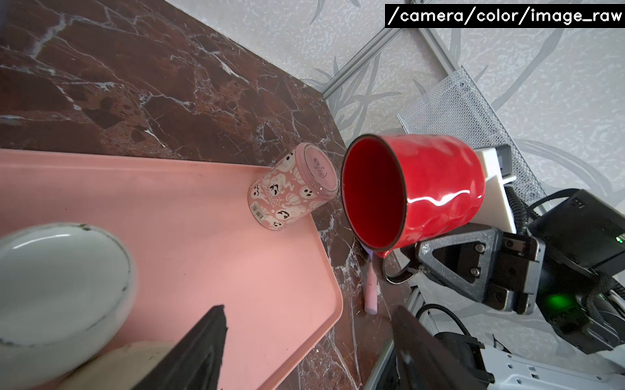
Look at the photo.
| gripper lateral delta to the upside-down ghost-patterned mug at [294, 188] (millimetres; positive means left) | +22 |
